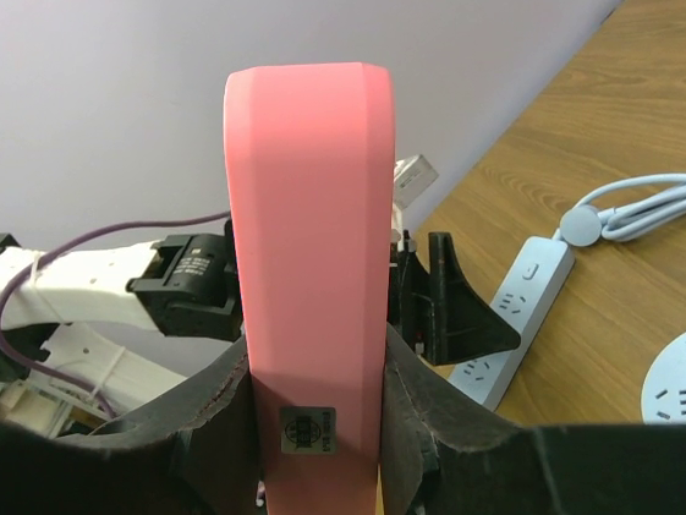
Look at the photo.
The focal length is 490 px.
Please tell me the depth of the spot at (x=228, y=476) as seen from the camera. Roughly is fine. Reply in plain English.
Answer: The spot at (x=228, y=476) has a depth from the camera of 9cm.
Please tell me the depth of the spot at (x=242, y=359) as seen from the camera. Roughly is fine. Reply in plain English.
Answer: The spot at (x=242, y=359) has a depth from the camera of 11cm.
Please tell me the depth of the spot at (x=489, y=285) as seen from the camera. Roughly is fine. Reply in plain English.
Answer: The spot at (x=489, y=285) has a depth from the camera of 54cm.
Please tell me the depth of the spot at (x=544, y=373) as seen from the camera. Roughly is fine. Reply in plain English.
Answer: The spot at (x=544, y=373) has a depth from the camera of 41cm.
Please tell me the depth of the spot at (x=468, y=400) as seen from the camera. Roughly is fine. Reply in plain English.
Answer: The spot at (x=468, y=400) has a depth from the camera of 9cm.
